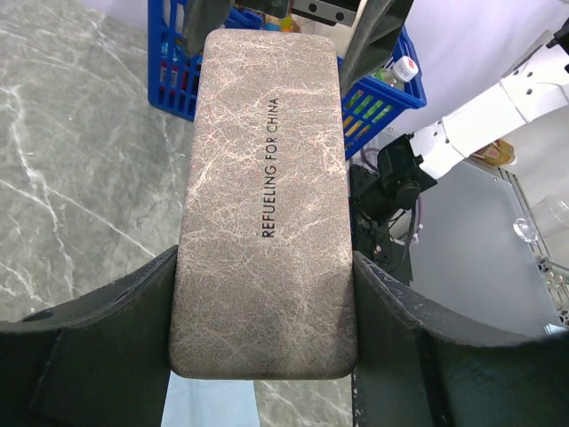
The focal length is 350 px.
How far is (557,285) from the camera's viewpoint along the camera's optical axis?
750 millimetres

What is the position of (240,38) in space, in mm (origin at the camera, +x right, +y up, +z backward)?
(-21, 86, -169)

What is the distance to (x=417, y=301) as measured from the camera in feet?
0.296

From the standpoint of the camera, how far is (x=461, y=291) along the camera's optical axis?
61.1cm

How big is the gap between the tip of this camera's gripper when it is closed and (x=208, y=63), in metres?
0.094

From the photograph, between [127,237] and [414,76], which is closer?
[127,237]

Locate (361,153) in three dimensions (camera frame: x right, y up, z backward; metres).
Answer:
(0.157, 0.125, -0.700)

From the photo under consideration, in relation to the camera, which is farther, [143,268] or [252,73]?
[252,73]

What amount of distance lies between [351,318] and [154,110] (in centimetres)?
51.5

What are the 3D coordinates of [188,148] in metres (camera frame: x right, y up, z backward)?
(-0.143, 0.103, -0.527)

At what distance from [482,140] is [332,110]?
1.253ft

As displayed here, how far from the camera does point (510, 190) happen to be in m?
0.907

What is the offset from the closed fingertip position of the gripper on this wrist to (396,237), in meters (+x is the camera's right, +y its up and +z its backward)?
(0.204, -0.021, -0.464)

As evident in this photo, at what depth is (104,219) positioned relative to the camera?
16.30 inches

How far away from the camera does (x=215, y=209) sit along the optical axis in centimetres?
13.2

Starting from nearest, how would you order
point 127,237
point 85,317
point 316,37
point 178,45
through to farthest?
point 85,317
point 316,37
point 127,237
point 178,45

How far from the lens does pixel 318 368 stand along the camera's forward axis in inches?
4.49

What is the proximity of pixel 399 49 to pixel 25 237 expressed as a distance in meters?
0.586

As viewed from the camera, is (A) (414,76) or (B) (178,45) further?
(A) (414,76)

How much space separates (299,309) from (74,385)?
7.1 centimetres

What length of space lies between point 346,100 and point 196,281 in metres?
0.422

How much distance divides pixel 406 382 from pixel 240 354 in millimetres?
57

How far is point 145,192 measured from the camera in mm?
456

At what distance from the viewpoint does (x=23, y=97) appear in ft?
1.492

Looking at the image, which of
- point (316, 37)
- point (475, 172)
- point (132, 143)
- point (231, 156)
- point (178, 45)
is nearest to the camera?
point (231, 156)

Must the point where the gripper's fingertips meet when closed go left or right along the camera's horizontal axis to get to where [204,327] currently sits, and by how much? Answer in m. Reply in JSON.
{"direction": "left", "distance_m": 0.021}

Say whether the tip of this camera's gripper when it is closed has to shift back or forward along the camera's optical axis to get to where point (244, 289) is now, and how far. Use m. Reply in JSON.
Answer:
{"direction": "back", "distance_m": 0.028}
